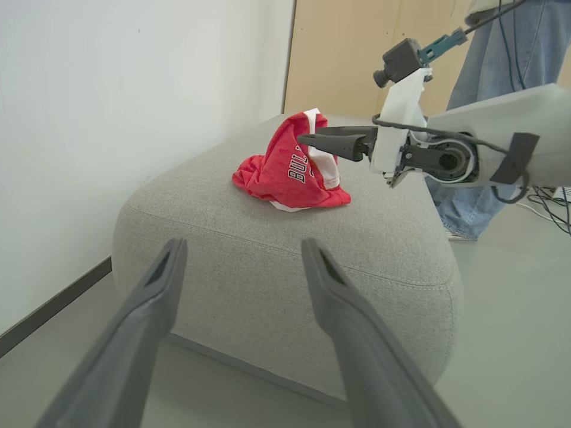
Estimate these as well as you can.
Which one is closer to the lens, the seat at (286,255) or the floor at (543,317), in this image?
the seat
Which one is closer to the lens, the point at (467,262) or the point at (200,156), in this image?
the point at (200,156)
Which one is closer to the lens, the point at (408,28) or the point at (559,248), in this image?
the point at (559,248)
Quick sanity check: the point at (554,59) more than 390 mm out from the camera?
yes
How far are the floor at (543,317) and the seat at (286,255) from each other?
858 mm
